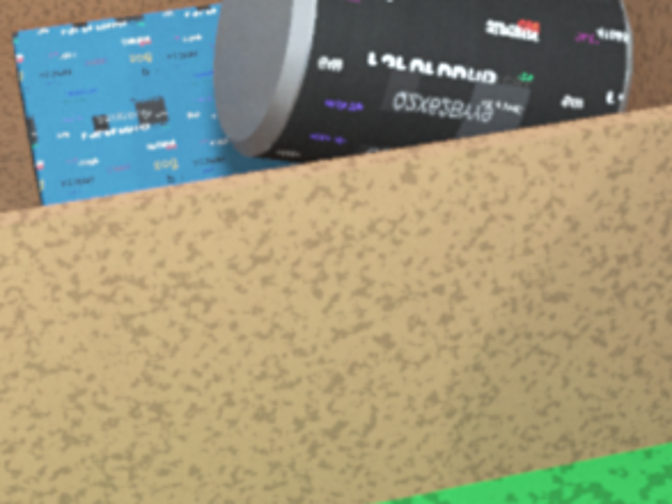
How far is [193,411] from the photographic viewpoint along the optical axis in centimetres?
39.1

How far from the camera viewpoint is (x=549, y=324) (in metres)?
0.411

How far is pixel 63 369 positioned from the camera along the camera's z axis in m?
0.370

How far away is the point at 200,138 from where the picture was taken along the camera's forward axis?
1.734ft

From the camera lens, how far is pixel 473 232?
1.263ft

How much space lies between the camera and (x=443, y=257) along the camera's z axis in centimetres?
38.7

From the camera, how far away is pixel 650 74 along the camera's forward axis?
57.8 centimetres
